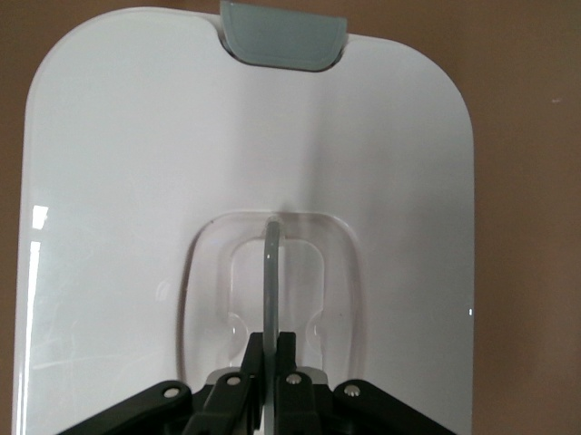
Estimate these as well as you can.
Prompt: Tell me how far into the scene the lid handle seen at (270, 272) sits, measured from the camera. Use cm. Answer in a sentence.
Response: It's 17.0 centimeters away.

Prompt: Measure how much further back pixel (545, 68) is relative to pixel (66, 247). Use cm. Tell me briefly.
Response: 19.5 centimeters, approximately.

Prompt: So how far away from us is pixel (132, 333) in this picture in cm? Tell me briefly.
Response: Close to 18.8 centimeters.

